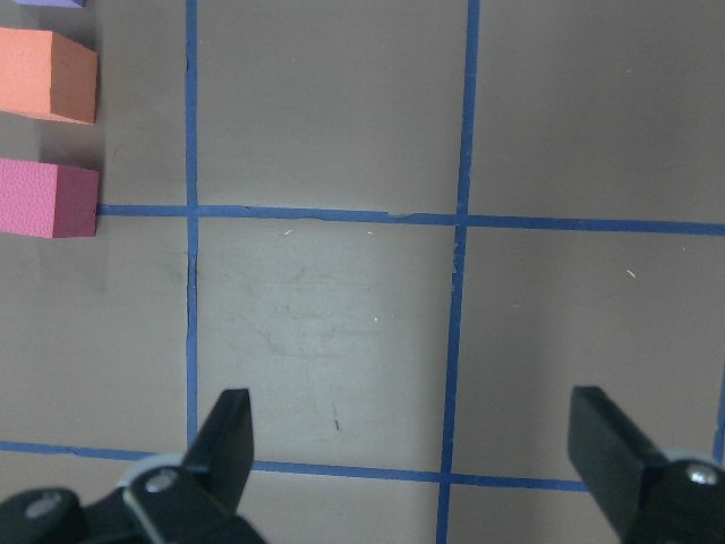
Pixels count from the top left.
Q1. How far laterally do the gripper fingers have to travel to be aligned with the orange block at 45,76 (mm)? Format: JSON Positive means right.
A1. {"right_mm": -271}

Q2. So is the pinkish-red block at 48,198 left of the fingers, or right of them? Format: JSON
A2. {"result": "left"}

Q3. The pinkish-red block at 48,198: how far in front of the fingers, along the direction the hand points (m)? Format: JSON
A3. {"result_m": 0.270}

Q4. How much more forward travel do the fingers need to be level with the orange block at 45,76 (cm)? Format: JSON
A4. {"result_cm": 27.8}

